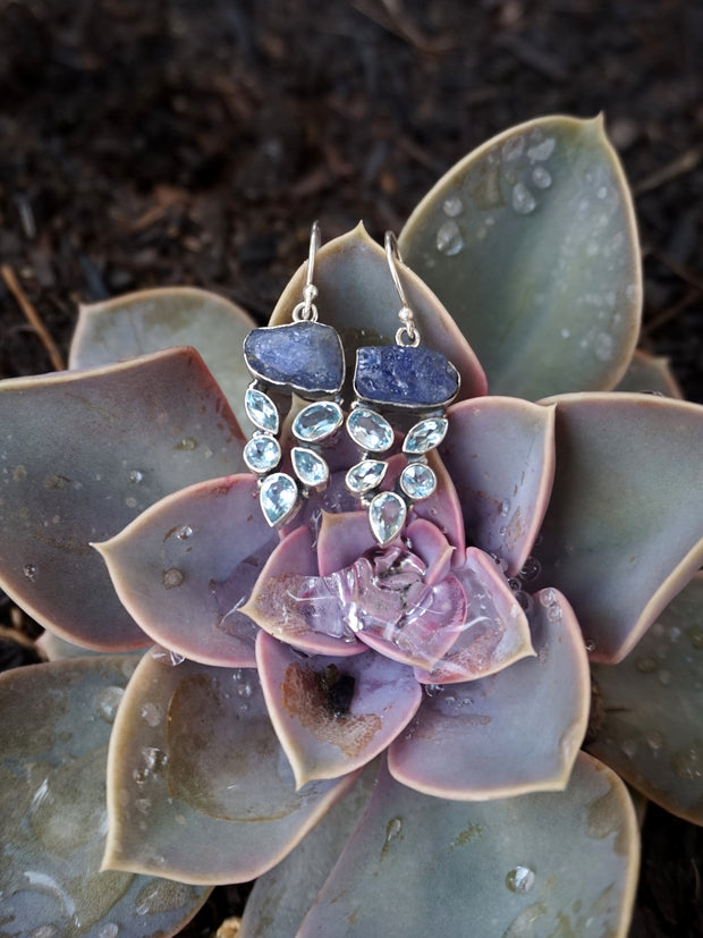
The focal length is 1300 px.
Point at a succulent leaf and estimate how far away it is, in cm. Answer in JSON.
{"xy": [535, 256], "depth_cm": 22.2}
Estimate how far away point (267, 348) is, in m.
0.191
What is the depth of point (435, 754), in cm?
18.5
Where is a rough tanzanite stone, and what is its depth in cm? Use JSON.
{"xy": [405, 377], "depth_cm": 18.8}
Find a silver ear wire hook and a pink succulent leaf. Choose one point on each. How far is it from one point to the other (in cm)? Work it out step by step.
Silver ear wire hook: pixel (405, 310), depth ≈ 19.5 cm
Pink succulent leaf: pixel (203, 778), depth ≈ 18.7 cm
Gap across the image ≈ 7.5 cm
Depth gap = 19.5 - 18.7 = 0.8 cm
Distance = √(gap across the image² + depth gap²) = √(7.5² + 0.8²) = 7.5 cm
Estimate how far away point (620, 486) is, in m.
0.190
